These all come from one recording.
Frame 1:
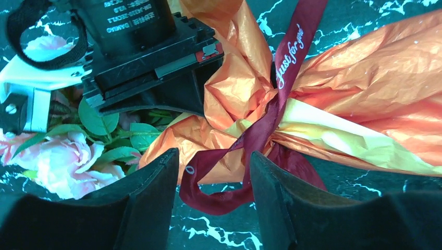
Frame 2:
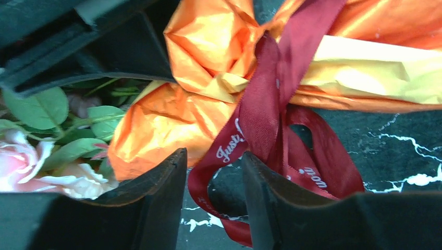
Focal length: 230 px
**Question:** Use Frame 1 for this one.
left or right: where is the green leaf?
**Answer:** Left.

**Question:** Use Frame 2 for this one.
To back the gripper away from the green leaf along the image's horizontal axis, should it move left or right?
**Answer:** Right.

